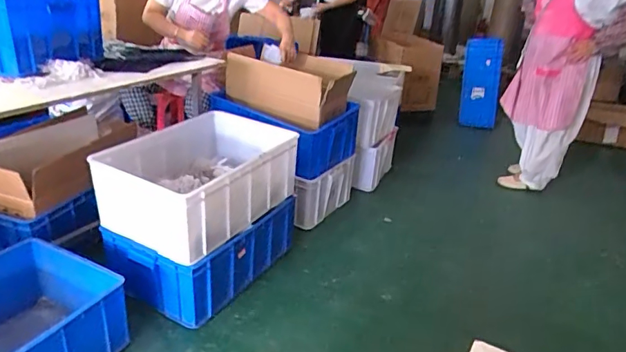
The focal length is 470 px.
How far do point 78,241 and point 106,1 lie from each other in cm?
141.8

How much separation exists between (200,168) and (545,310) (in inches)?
49.64

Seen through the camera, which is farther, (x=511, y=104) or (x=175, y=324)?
(x=511, y=104)

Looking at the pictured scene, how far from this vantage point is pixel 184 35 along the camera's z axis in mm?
2054

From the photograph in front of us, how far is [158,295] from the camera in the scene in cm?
148.0

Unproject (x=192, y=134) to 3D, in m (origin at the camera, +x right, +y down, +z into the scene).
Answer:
(-0.464, -0.158, 1.818)

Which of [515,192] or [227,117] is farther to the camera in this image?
[515,192]

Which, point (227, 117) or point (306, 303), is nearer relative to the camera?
point (306, 303)

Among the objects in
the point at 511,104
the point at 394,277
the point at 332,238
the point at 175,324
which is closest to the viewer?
the point at 175,324

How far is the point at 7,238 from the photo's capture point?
1.542 m

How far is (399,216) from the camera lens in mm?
2045

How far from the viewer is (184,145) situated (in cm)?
177.7

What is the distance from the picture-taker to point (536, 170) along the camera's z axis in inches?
91.12

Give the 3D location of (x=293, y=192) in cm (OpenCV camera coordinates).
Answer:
(-7.5, 6.7, 187.3)

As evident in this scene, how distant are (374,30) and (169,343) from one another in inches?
75.92

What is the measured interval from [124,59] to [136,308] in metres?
0.957

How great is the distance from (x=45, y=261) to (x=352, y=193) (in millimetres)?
1352

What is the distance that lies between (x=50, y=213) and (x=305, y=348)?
0.947 meters

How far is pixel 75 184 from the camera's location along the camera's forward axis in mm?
1516

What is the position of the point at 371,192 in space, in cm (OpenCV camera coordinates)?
(28.8, 8.0, 233.1)

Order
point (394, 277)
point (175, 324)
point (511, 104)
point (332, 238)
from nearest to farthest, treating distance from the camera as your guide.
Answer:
point (175, 324)
point (394, 277)
point (332, 238)
point (511, 104)

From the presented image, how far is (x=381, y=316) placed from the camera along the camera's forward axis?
153.3cm

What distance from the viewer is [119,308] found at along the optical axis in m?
1.359
